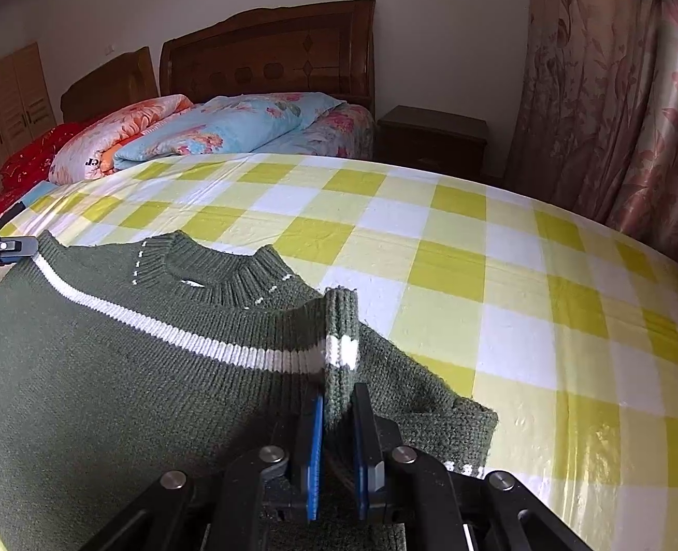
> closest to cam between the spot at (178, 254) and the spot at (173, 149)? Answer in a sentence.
The spot at (178, 254) and the spot at (173, 149) differ in depth, and the closer of them is the spot at (178, 254).
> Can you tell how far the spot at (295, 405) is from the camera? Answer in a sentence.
The depth of the spot at (295, 405) is 137 millimeters.
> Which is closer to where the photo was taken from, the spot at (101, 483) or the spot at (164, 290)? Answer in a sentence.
Out of the spot at (101, 483) and the spot at (164, 290), closest to the camera is the spot at (101, 483).
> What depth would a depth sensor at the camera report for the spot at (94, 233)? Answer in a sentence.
The spot at (94, 233) appears at a camera distance of 317 millimeters.
